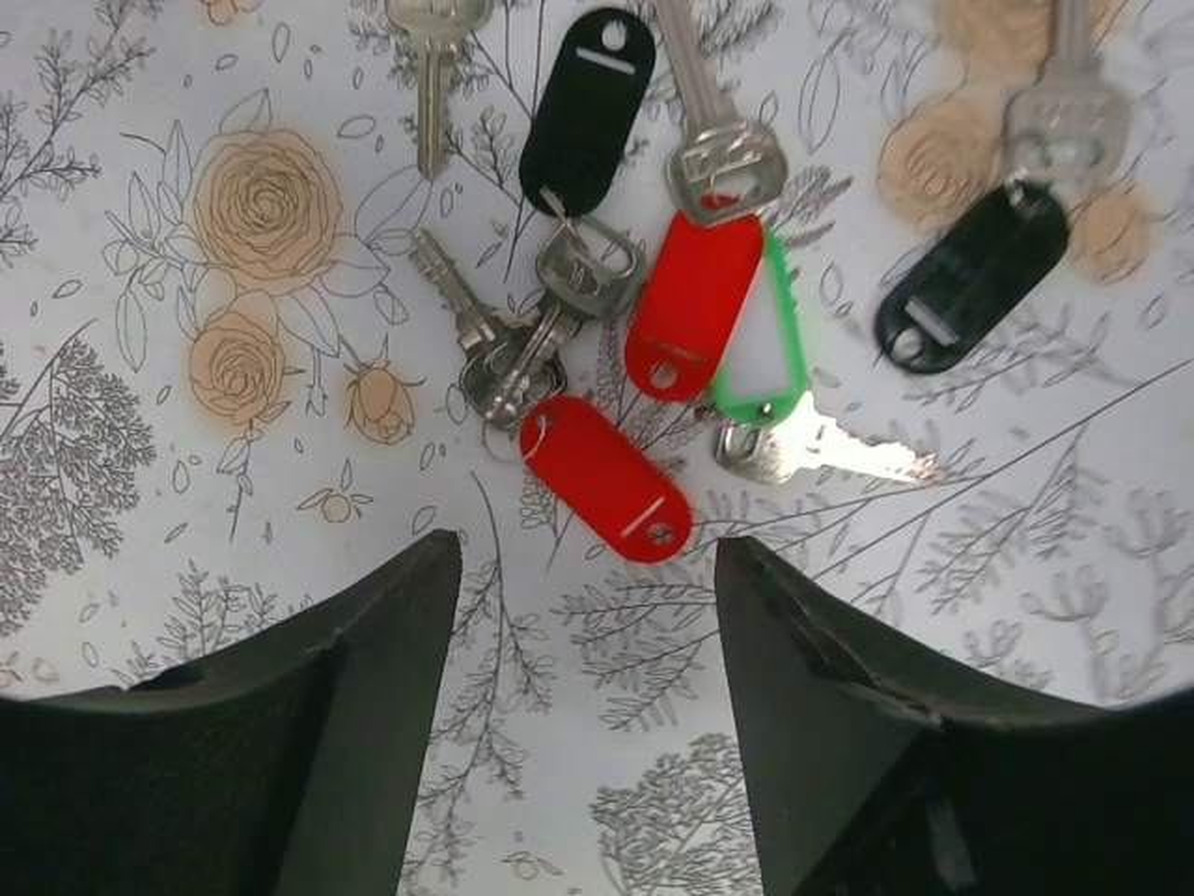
Question: If you number the objects in this photo along a horizontal line so that the black key located at x=1010, y=241 gets a larger number than the red key located at x=573, y=448, do you start counting from the right or left?
Answer: left

Question: A scan reads the image's pixels row by row starting from the top. Which does it reach first, the red key located at x=573, y=448 or the red-headed key located at x=706, y=266?
Answer: the red-headed key

Question: If the gripper were lined up over the red-headed key located at x=706, y=266 but meant to reach the black key located at x=1010, y=241, which way should it shift in the image, right or left?
Answer: right

